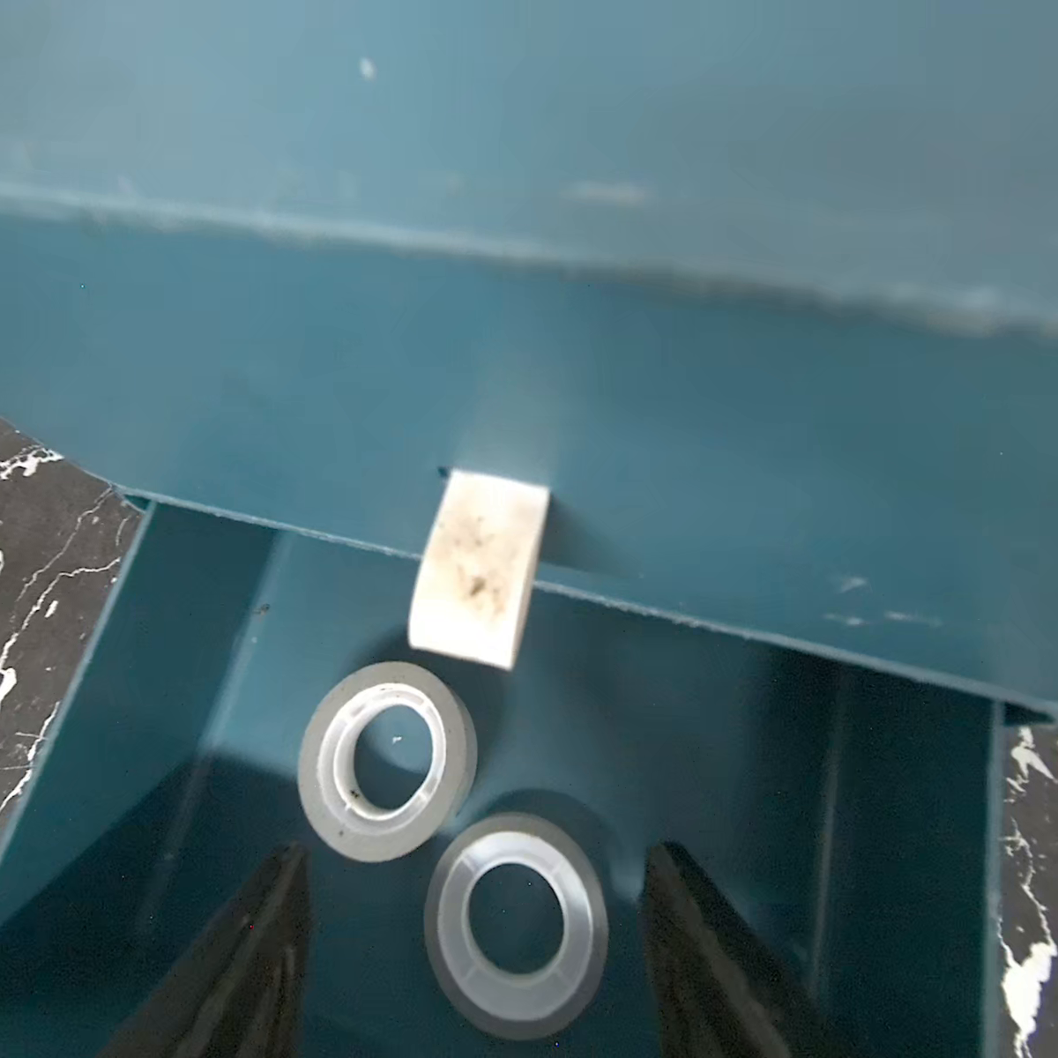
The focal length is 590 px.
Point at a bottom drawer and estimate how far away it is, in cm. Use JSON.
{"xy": [816, 773], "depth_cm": 16.1}
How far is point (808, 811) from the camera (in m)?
0.159
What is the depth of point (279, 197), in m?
0.049
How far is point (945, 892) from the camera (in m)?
0.109
